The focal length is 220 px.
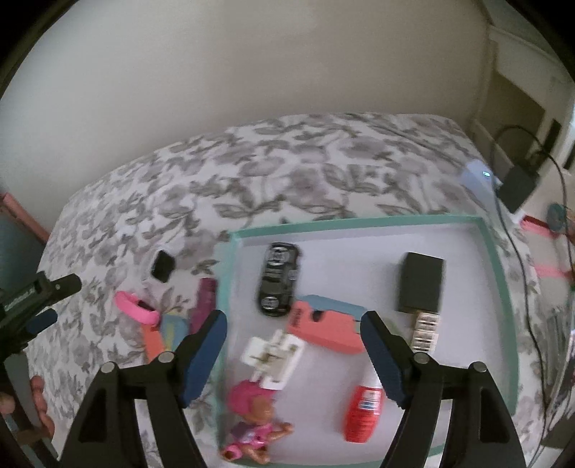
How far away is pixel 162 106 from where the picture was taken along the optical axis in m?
0.361

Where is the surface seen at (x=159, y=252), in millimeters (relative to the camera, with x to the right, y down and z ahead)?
(-162, -2, 235)

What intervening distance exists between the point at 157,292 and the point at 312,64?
0.469 meters

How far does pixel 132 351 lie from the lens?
8.35 inches

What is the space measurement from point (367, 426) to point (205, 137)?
0.528 meters

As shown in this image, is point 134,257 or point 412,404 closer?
point 412,404

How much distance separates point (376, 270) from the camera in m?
0.211

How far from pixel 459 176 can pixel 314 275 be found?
27.4 cm

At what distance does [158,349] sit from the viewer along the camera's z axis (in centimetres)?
19.1

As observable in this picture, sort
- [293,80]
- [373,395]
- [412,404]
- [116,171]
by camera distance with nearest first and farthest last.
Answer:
[412,404]
[373,395]
[293,80]
[116,171]

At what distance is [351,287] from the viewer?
208 mm

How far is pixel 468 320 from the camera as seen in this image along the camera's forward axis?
0.166 metres

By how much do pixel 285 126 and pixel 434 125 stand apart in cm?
29.6

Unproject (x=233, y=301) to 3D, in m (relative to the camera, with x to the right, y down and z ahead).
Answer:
(-0.059, 0.048, 0.214)

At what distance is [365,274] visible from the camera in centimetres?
21.1

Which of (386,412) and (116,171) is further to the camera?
(116,171)

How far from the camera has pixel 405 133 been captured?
0.308 meters

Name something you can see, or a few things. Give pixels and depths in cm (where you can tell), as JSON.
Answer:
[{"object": "white clip", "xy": [273, 353], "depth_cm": 15.2}, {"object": "red bottle", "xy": [363, 410], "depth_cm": 13.7}, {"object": "black toy car", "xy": [279, 279], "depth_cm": 19.5}, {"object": "black box", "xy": [421, 277], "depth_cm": 17.1}, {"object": "pink doll", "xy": [252, 421], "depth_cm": 13.8}, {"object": "teal-rimmed tray", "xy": [500, 274]}]
